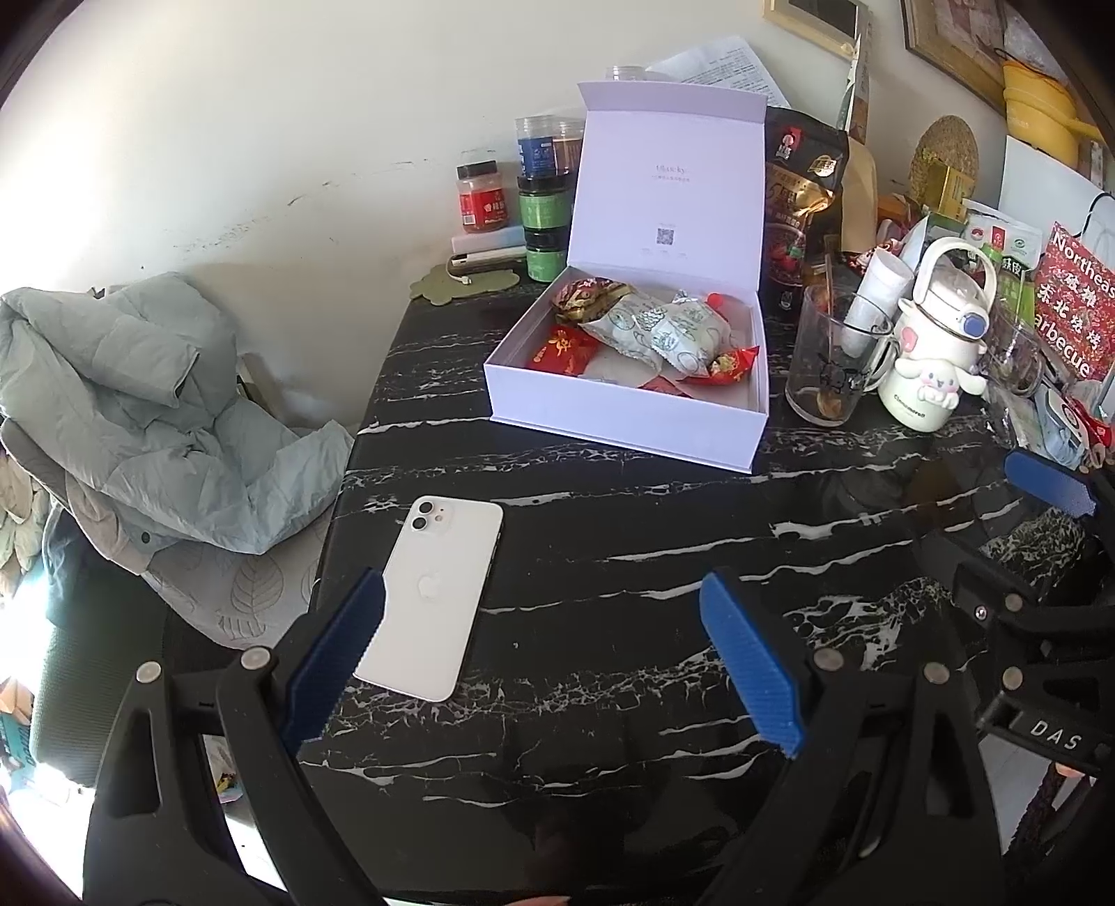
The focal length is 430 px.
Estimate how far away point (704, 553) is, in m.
0.27
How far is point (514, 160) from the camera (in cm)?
55.5
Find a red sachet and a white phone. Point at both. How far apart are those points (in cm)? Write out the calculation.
Red sachet: pixel (566, 353), depth ≈ 39.8 cm
White phone: pixel (439, 561), depth ≈ 27.0 cm
Gap across the image ≈ 18.7 cm
Depth gap = 39.8 - 27.0 = 12.8 cm
Total distance = sqrt(gap across the image^2 + depth gap^2) = sqrt(18.7^2 + 12.8^2) = 22.7 cm
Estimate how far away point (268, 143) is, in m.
0.47
